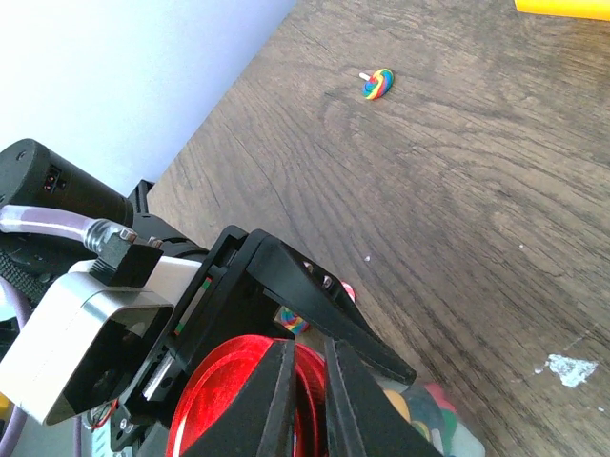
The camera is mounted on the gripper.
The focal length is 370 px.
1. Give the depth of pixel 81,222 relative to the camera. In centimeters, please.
13.5
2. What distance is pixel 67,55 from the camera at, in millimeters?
483
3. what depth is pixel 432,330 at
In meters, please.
0.201
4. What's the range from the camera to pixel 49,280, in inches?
7.1
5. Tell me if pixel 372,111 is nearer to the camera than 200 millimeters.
no
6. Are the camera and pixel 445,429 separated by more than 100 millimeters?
yes
